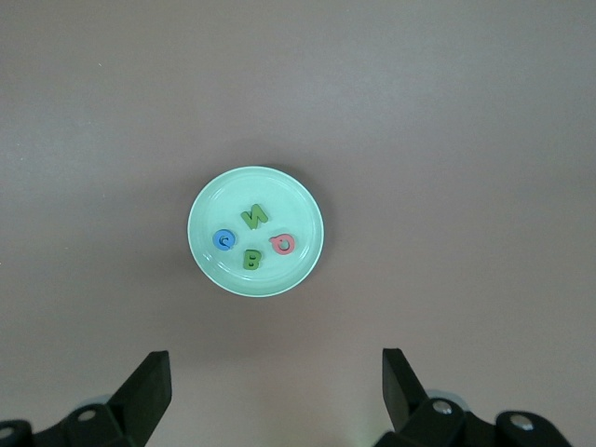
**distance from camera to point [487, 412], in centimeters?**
62.9 centimeters.

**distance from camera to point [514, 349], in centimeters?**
59.7 centimeters.

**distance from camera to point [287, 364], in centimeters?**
60.8 centimeters.

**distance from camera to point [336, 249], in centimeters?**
55.6 centimeters.

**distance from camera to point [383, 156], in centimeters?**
52.0 centimeters.

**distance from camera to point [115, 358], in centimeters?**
60.9 centimeters.

